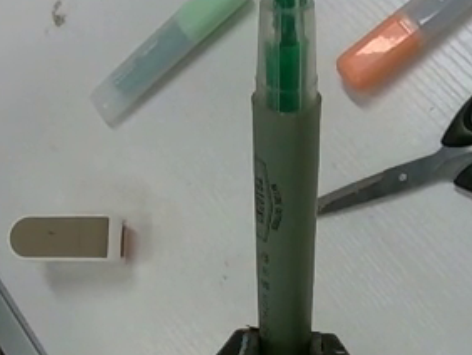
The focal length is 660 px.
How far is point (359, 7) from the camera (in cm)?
36.9
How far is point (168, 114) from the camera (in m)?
0.400
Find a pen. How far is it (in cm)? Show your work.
Location: (287, 92)
Opposite edges: (255, 165), (317, 165)
Apparent size = 317 − 255 = 62 px
Real size ≈ 1.0 cm
Depth = focal length × real size / apparent size = 660 × 1.0 / 62 = 10.6 cm
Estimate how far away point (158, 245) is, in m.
0.392
